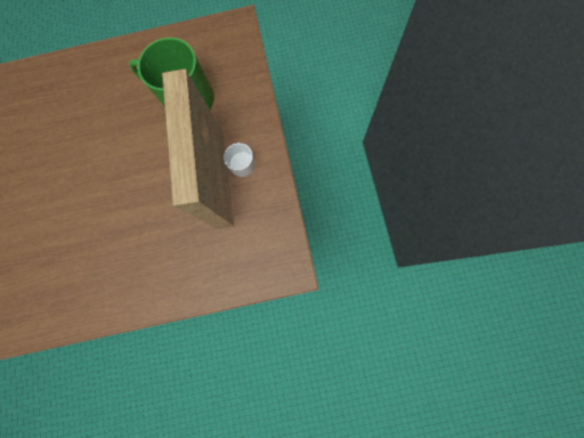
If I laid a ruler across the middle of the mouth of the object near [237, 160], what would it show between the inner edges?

4 centimeters.

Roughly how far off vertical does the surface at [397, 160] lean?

0°.

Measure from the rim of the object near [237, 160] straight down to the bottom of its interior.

3 centimeters.

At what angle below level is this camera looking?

79°.

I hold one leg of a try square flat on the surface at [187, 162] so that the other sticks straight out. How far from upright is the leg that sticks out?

1°.

